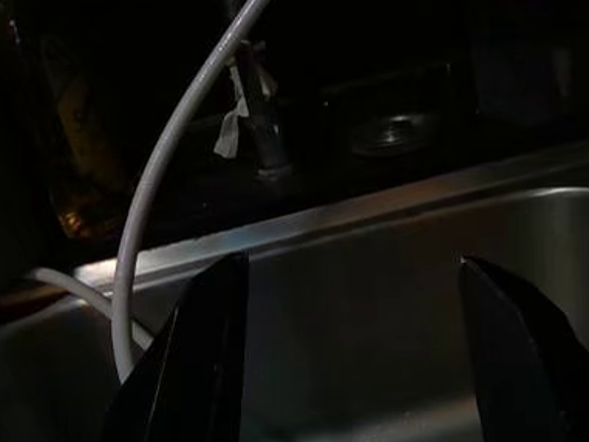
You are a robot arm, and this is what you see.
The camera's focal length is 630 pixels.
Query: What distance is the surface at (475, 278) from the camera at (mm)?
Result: 101 millimetres
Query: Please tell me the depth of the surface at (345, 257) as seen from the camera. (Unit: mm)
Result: 451 millimetres
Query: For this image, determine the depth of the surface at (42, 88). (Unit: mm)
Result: 437 millimetres
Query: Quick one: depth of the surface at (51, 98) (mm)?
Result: 441 millimetres
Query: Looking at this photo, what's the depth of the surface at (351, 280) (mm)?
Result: 457 millimetres
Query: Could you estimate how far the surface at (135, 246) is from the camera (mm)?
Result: 349 millimetres
